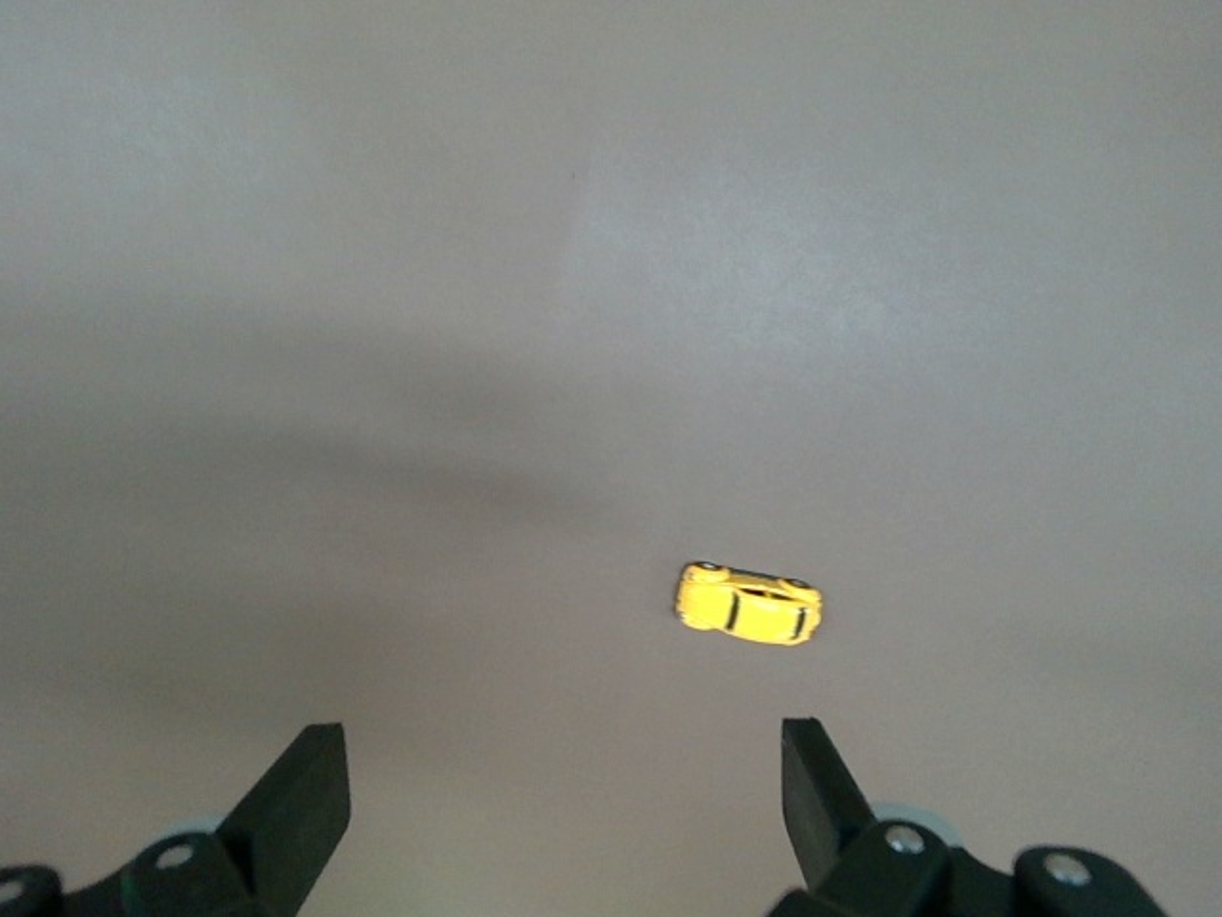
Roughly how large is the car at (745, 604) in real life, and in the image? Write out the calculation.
Physical span ~ 10.5 cm
Edges: (679, 591), (819, 619)
Span in pixels = sqrt((819 - 679)**2 + (619 - 591)**2) = 143 px
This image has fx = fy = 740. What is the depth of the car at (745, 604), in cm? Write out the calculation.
Distance from the camera = focal length * physical span / span in pixels = 740 * 10.5 / 143 = 54.3 cm
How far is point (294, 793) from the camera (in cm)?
12.4
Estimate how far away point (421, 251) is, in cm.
52.0
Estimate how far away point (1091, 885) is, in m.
0.092
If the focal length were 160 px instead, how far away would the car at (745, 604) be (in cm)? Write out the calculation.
Distance from the camera = focal length * physical span / span in pixels = 160 * 10.5 / 143 = 11.7 cm
